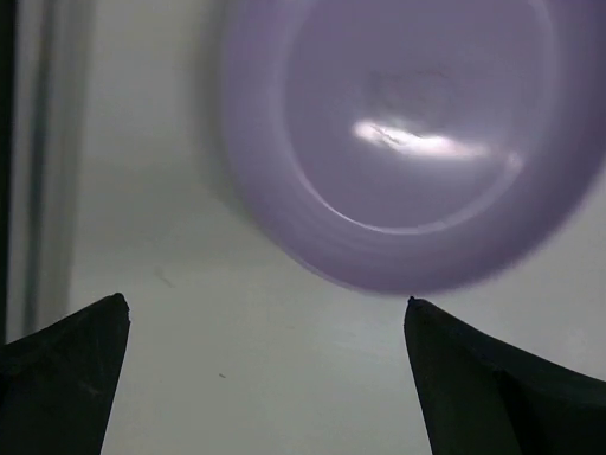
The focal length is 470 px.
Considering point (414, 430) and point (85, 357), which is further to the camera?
point (414, 430)

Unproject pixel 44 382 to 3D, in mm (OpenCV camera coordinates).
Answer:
(-54, 32, 92)

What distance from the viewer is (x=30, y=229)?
0.25 metres

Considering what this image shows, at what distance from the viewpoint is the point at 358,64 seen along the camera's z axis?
0.22 metres

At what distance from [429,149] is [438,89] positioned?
0.03 m

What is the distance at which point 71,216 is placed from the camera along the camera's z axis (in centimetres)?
23.8

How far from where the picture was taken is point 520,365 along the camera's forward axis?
8.8cm

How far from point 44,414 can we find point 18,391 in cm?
1.2

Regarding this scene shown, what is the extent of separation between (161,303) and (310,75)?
0.473 feet

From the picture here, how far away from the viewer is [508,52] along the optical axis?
0.753ft

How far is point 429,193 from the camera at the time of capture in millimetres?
248

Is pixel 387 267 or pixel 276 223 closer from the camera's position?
pixel 276 223

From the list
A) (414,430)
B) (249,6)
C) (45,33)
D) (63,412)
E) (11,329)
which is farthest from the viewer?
(414,430)

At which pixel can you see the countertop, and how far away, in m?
(262,440), 0.290 m

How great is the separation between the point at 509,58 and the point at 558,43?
0.02 m

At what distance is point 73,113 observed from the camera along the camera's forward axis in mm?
226

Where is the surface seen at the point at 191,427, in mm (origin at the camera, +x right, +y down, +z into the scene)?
(-70, 125, 281)

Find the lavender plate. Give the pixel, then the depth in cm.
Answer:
(427, 120), 23.6 cm

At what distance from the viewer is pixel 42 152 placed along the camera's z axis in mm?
238
